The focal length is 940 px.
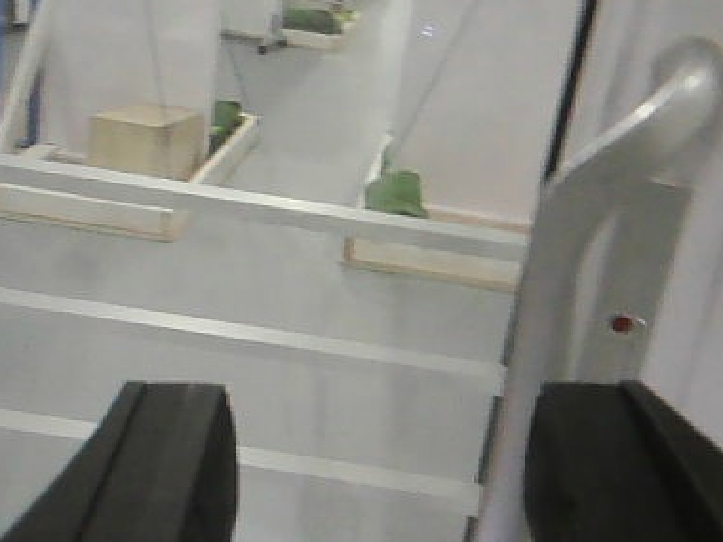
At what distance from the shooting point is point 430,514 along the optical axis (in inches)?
18.67

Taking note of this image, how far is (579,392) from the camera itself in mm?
112

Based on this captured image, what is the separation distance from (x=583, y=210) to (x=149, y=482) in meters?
0.265

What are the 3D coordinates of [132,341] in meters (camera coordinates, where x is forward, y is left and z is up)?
(0.448, 0.107, -0.033)

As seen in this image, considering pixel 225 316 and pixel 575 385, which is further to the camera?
pixel 225 316

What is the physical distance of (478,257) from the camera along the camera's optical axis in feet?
1.400

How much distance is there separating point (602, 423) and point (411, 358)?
0.342 metres

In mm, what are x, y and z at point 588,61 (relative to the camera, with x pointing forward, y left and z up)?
(377, -92, 85)

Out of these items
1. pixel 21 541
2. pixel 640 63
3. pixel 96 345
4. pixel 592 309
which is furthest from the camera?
pixel 96 345

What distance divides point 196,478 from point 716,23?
0.306 metres

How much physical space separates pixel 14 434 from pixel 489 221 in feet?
0.835

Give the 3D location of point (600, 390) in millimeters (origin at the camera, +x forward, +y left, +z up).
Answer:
(113, -28, -14)

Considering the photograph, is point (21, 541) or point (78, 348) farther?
point (78, 348)

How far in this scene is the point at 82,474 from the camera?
3.83 inches

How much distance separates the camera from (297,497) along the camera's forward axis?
48.0cm

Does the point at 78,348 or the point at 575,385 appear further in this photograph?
the point at 78,348

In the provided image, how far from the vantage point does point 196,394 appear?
0.363 ft

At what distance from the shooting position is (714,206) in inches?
14.63

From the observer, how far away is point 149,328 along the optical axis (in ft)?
1.463

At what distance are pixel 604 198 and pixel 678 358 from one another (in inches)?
4.08

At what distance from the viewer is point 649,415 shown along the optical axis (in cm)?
10.5

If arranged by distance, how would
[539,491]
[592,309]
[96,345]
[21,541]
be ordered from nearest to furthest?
[21,541], [539,491], [592,309], [96,345]

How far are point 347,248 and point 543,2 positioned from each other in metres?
0.141
